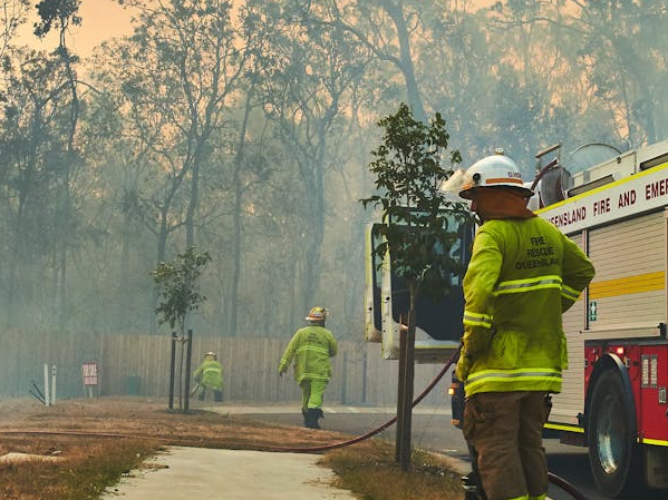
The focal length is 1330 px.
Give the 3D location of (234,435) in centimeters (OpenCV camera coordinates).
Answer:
(-130, 246, 1777)

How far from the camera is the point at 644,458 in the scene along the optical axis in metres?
10.3

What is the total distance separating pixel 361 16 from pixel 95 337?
54.2 ft

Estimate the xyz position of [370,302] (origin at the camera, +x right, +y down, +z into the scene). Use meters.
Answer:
(0.44, 0.63, 15.96)

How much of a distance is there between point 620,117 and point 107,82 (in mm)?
22275

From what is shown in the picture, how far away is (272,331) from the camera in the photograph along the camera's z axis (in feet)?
240

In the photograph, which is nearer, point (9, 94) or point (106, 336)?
point (106, 336)

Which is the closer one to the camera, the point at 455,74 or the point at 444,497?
the point at 444,497

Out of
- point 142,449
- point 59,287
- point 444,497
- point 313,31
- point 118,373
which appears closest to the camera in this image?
point 444,497

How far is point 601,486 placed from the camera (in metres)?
11.0

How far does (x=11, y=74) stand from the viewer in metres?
57.1

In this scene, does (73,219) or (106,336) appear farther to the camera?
(73,219)

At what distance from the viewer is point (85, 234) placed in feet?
199

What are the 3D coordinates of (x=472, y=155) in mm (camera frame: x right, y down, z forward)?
(5883, -4049, 56383)

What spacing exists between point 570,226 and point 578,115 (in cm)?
4506

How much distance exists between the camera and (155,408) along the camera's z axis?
101 ft

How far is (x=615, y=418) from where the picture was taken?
10.8 meters

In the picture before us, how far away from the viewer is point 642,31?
47.9 meters

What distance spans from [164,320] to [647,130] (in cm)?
2623

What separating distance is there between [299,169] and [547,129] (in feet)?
40.6

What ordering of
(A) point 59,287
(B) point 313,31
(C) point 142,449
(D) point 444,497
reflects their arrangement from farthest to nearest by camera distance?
(A) point 59,287, (B) point 313,31, (C) point 142,449, (D) point 444,497

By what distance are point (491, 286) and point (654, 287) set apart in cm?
332

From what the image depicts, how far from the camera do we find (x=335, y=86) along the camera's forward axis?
56.0 metres
